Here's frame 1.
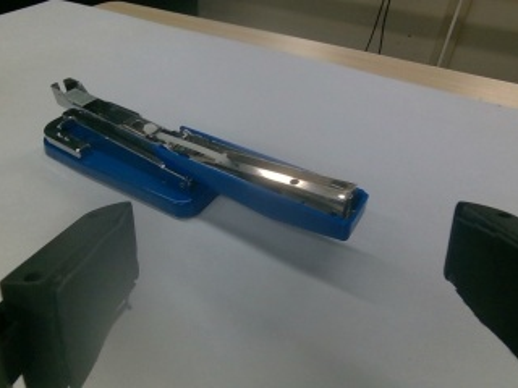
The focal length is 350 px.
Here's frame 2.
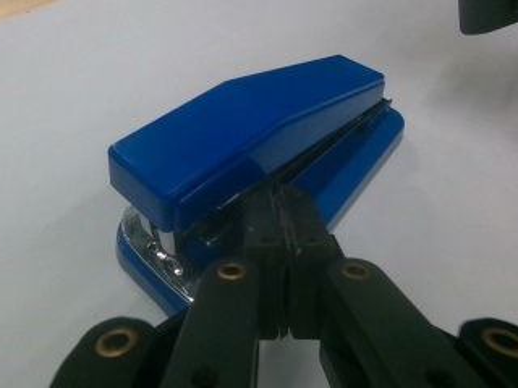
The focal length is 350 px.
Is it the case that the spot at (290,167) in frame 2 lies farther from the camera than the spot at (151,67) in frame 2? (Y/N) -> N
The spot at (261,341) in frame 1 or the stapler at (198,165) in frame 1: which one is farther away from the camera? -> stapler at (198,165) in frame 1
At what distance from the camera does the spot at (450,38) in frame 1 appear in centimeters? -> 120.1
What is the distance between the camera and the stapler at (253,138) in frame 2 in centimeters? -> 8.8
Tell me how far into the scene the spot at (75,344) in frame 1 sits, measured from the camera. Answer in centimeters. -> 6.4
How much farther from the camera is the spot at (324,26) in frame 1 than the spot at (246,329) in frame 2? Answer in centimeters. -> 130.9
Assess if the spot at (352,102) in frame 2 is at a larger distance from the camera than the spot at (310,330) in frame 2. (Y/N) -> Y
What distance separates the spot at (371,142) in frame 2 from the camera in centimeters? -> 15.5
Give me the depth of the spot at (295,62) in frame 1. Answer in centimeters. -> 34.4
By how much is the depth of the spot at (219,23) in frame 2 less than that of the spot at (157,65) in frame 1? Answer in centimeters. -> 11.6
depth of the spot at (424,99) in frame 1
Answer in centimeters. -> 28.8
